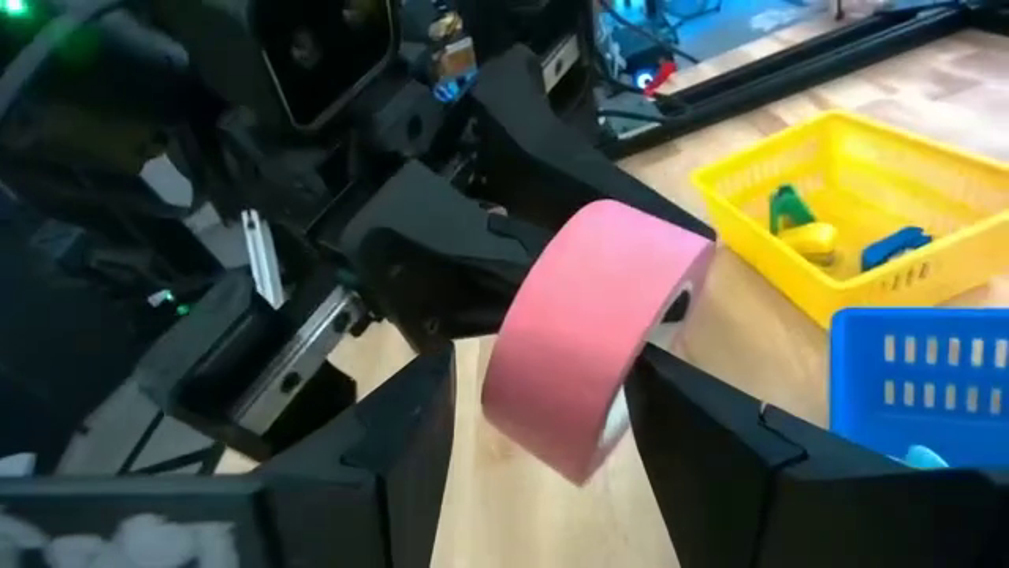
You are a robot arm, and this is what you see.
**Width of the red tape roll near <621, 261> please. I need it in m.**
About 0.026 m, judging by the image.

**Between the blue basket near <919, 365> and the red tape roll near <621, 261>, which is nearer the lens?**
The red tape roll sits closer.

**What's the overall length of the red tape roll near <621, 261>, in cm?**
About 5.5 cm, I think.

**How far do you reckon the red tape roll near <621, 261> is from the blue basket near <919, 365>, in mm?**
About 201 mm apart.

